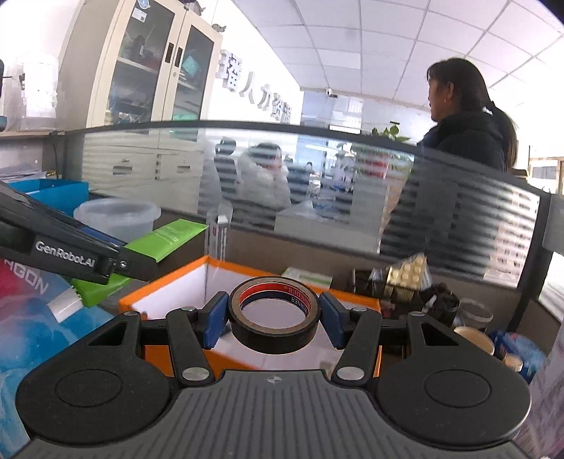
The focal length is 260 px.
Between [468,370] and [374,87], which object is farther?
[374,87]

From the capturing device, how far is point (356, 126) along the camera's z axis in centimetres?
437.2

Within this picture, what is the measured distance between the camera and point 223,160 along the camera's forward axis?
0.540 metres

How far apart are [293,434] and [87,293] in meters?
0.158

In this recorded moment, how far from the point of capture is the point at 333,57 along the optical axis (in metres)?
2.887

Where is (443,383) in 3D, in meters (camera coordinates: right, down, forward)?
(0.041, 0.035, 0.045)

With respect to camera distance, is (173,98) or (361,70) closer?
(173,98)

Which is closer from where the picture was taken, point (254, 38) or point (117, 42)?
point (117, 42)

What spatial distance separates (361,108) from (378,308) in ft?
15.796

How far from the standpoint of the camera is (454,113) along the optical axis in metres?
0.539

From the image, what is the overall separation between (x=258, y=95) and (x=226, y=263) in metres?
3.021

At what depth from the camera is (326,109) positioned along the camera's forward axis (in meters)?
4.424

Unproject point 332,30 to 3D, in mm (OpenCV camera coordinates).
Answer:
(658, -2219, 2173)

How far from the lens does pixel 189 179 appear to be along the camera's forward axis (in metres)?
0.579

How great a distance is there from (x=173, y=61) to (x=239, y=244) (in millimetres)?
1061

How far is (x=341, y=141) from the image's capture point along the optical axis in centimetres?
45.1

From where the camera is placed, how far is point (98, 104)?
2.421ft

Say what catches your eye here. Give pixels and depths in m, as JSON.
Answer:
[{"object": "black tape roll", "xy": [274, 330], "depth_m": 0.119}, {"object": "orange box", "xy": [158, 296], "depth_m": 0.328}]
